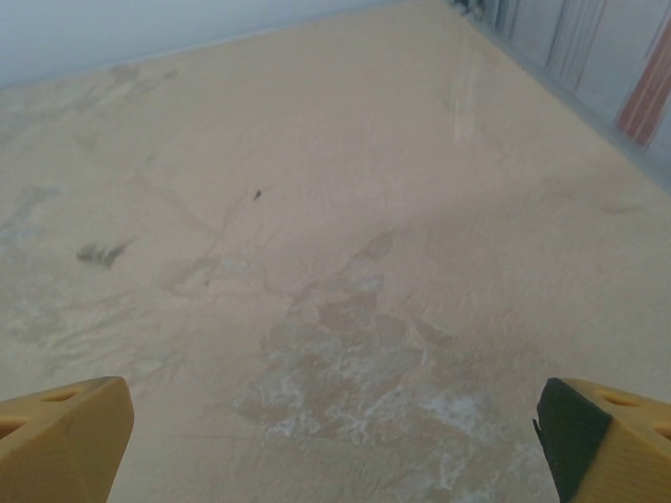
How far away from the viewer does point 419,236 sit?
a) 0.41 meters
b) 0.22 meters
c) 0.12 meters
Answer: b) 0.22 meters
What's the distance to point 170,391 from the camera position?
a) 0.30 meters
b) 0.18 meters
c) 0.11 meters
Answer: b) 0.18 meters
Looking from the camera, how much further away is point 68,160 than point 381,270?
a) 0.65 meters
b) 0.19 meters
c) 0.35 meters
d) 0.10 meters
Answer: d) 0.10 meters
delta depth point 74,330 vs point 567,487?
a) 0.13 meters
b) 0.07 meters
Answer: a) 0.13 meters
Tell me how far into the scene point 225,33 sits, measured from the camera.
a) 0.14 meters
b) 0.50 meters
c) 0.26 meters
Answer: b) 0.50 meters
